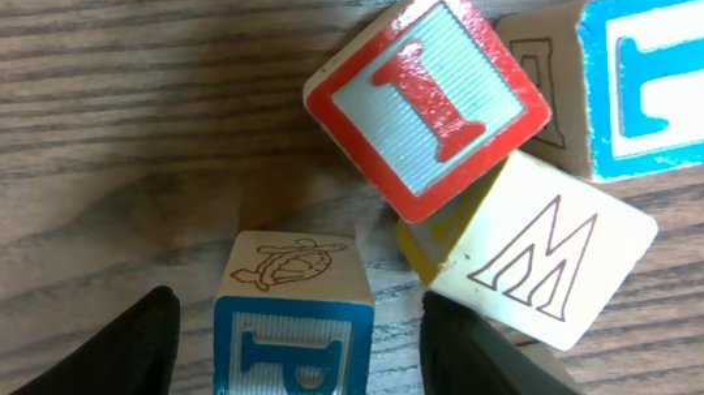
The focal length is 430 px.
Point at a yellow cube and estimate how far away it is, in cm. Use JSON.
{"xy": [433, 245], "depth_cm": 8.3}
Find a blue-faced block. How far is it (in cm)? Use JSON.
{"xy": [651, 56], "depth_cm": 6.6}
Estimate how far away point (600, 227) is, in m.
0.074
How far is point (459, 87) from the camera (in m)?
0.068
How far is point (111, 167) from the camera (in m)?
0.105
